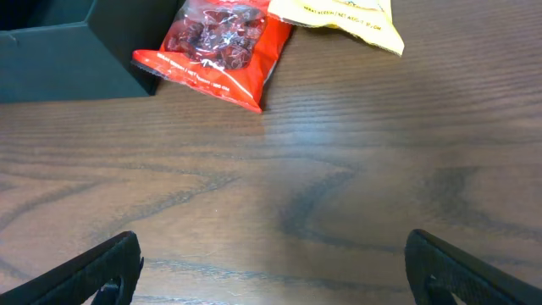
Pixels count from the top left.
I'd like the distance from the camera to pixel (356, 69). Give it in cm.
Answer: 22 centimeters.
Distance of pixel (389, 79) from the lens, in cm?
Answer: 21 centimeters.
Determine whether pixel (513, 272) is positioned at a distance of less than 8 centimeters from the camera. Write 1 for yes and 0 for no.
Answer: 0
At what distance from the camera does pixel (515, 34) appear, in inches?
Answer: 8 inches.
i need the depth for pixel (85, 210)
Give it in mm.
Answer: 209 millimeters.
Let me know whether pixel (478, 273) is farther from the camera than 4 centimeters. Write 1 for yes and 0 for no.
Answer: 1
